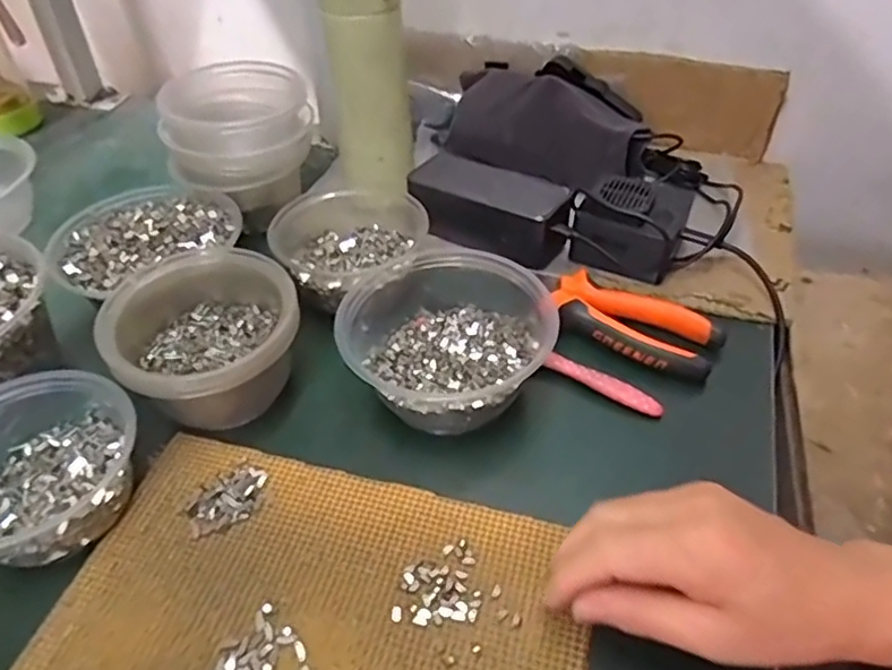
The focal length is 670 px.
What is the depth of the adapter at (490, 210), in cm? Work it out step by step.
Edge pixels: (408, 186), (565, 238)
Real span: about 13.8 cm
Span in pixels = sqrt((565 - 408)^2 + (238 - 186)^2) = 165 px
Distance from the camera = focal length * real span / span in pixels = 670 * 13.8 / 165 = 56.0 cm
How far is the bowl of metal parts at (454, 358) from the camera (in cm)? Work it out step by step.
Edge pixels: (386, 406), (524, 267)
Real span: about 13.1 cm
Span in pixels = sqrt((524 - 386)^2 + (406 - 267)^2) = 196 px
Distance from the camera = focal length * real span / span in pixels = 670 * 13.1 / 196 = 44.8 cm
